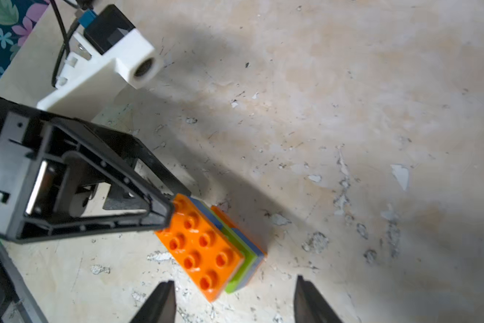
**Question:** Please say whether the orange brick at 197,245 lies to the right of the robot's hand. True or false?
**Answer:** false

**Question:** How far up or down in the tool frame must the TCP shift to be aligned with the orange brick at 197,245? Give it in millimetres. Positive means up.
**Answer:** -29

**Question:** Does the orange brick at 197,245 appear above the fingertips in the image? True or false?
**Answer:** true

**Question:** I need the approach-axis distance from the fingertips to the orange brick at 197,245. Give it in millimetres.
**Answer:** 53

